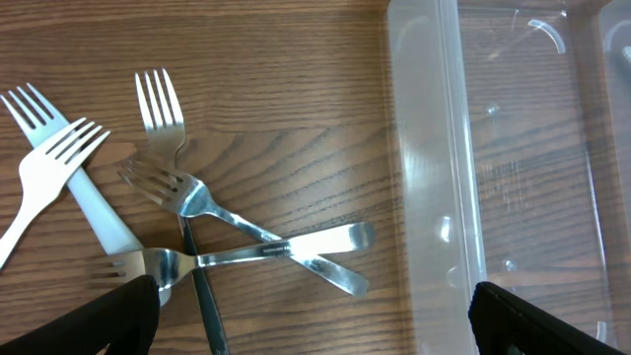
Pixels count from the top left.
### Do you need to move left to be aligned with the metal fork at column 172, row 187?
Yes

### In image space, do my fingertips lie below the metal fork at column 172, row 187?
Yes.

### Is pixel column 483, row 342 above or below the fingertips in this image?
Pixel column 483, row 342 appears below the fingertips in the image.

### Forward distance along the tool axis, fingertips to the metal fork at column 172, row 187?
Around 0.114 metres forward.

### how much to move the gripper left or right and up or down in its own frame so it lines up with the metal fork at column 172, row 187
Go 0.094 metres left and 0.025 metres down.

